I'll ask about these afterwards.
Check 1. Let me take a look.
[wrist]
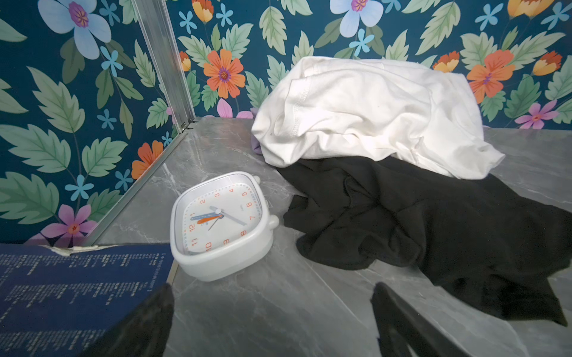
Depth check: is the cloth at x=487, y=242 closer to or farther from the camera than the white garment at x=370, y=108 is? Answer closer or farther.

closer

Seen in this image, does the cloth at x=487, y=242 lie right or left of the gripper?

right

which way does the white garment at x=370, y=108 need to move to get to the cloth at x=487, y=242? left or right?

right

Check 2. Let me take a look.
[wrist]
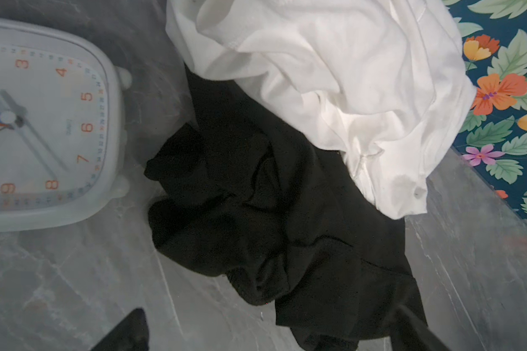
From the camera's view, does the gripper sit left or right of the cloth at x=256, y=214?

right

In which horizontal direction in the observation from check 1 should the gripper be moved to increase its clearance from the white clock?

right

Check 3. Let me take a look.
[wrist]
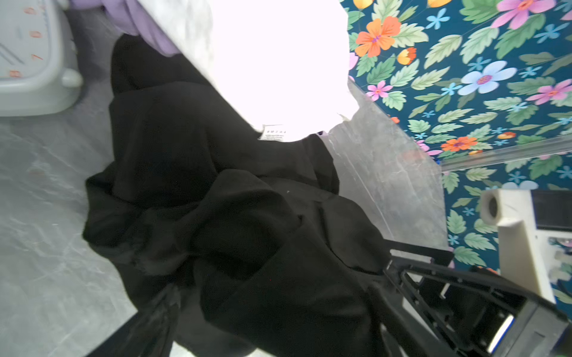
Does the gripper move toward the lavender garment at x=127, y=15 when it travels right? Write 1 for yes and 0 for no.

0

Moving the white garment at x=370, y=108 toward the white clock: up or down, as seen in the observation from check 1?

down

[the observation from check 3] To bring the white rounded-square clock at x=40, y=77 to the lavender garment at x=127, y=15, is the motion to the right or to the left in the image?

right

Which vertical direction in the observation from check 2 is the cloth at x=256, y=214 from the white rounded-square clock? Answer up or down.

down

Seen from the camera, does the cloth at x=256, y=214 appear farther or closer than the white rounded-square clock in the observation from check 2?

farther

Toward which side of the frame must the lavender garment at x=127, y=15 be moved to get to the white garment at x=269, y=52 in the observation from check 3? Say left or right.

right

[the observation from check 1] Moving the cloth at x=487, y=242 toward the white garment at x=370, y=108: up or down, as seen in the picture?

up

